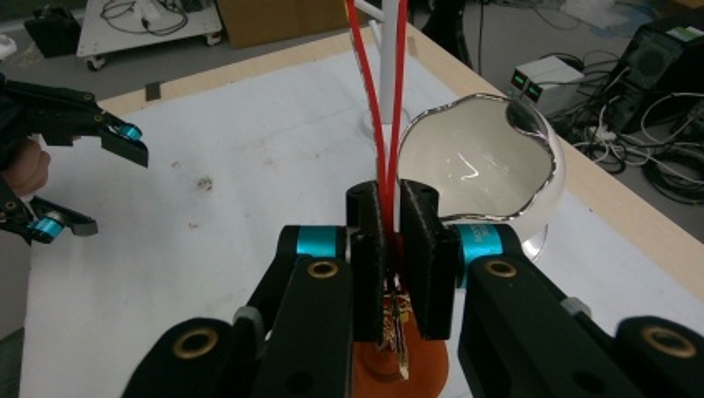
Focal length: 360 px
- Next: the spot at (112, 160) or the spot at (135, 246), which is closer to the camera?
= spot at (135, 246)
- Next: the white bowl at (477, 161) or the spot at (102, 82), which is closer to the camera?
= white bowl at (477, 161)
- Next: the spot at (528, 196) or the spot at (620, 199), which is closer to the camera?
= spot at (528, 196)
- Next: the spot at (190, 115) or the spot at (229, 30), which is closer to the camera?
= spot at (190, 115)
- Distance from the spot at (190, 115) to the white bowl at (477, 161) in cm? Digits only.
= 36.3
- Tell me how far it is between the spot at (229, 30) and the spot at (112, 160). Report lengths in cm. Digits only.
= 163.2
